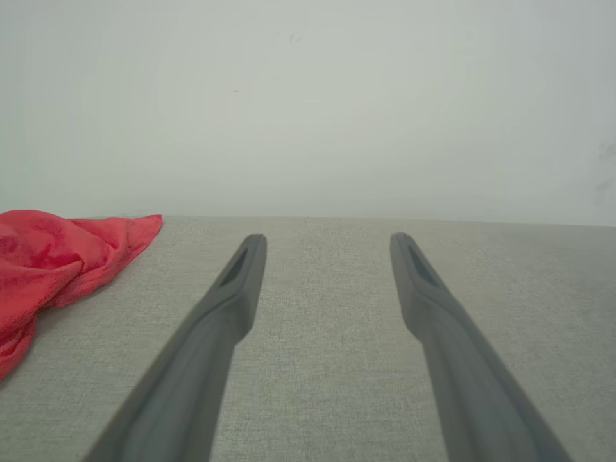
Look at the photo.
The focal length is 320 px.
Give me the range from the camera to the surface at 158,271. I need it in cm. Roughly 35 centimeters.
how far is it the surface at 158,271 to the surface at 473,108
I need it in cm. Roughly 62 centimeters.
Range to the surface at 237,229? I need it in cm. Roughly 45 centimeters.
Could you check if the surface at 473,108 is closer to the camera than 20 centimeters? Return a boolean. False
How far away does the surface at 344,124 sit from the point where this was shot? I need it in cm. Roughly 61 centimeters.
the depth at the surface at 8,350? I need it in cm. Roughly 24 centimeters.
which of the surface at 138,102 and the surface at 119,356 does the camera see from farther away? The surface at 138,102.
